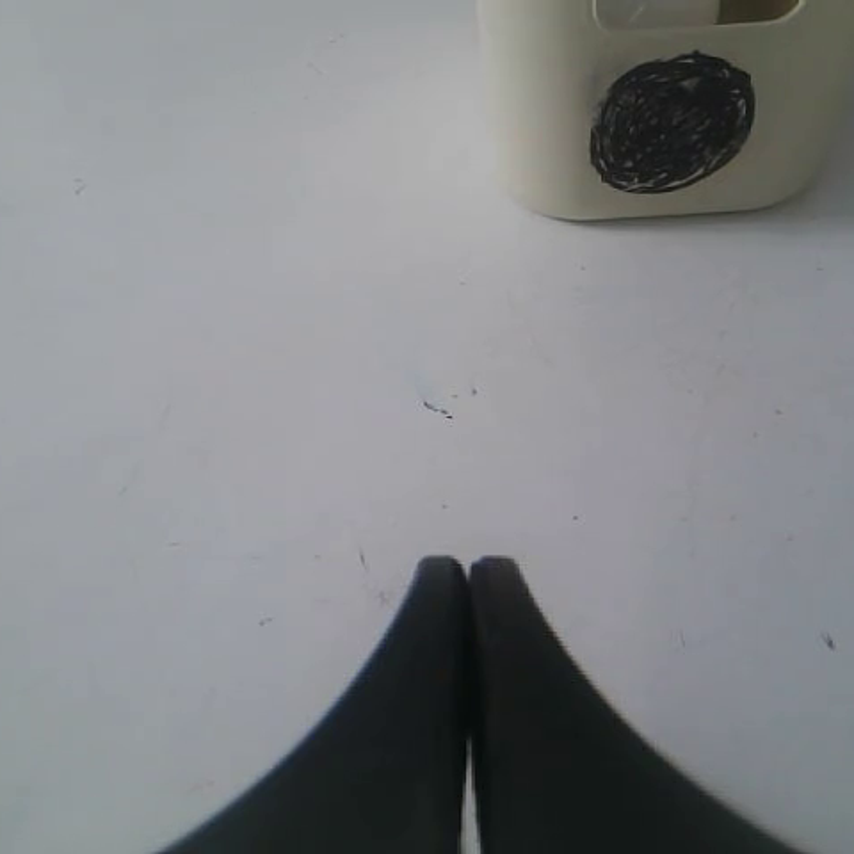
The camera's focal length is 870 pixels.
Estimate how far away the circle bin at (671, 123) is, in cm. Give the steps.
Actual span: about 14.5 cm
Edges: (490, 110), (840, 110)
Span in the image = 840 - 490 = 350 px
Distance from the camera = focal length * actual span / span in the image = 870 * 14.5 / 350 = 36.0 cm
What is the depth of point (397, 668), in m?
0.09
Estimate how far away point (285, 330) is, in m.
0.36
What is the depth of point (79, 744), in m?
0.23
